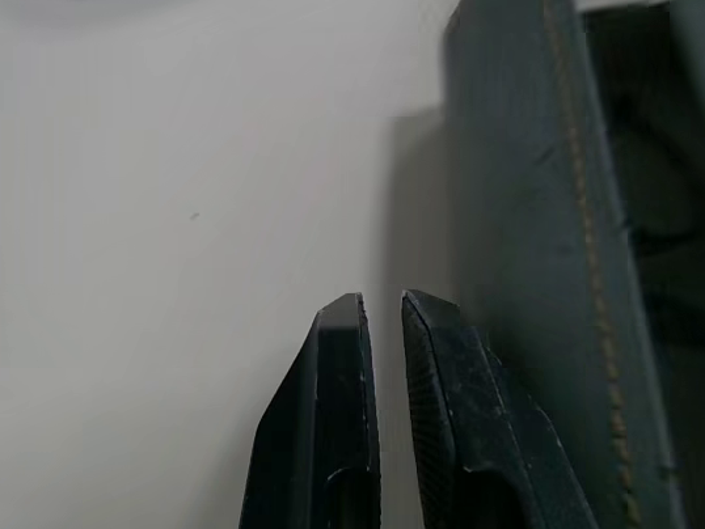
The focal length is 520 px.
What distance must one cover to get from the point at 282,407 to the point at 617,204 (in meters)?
0.056

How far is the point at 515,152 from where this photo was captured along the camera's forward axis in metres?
0.097

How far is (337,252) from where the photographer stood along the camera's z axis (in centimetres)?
15.7

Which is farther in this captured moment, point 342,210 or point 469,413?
point 342,210

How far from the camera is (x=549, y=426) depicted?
0.066 m

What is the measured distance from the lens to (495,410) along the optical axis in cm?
6.6

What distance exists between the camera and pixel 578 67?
85mm

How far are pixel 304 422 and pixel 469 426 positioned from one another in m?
0.021

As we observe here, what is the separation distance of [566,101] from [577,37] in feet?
0.043

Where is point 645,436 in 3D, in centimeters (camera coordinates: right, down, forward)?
(3.6, 2.1, 6.4)

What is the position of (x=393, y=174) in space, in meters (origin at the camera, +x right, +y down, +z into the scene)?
(0.013, -0.029, 0.165)

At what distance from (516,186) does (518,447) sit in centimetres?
5.0

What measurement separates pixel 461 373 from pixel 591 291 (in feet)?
0.072

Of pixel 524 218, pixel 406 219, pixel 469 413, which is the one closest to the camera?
pixel 469 413

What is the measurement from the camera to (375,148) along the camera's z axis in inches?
6.73

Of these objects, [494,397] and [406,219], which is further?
[406,219]

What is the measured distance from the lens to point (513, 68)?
100 mm

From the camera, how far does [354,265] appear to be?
0.505 ft

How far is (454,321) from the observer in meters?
0.079

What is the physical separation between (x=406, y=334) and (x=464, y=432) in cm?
2.6

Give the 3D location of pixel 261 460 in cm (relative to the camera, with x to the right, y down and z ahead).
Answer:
(-1.1, 2.4, 6.3)

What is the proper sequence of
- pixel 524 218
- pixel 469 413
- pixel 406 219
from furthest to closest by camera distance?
pixel 406 219
pixel 524 218
pixel 469 413

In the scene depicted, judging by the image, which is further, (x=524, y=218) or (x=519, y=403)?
(x=524, y=218)
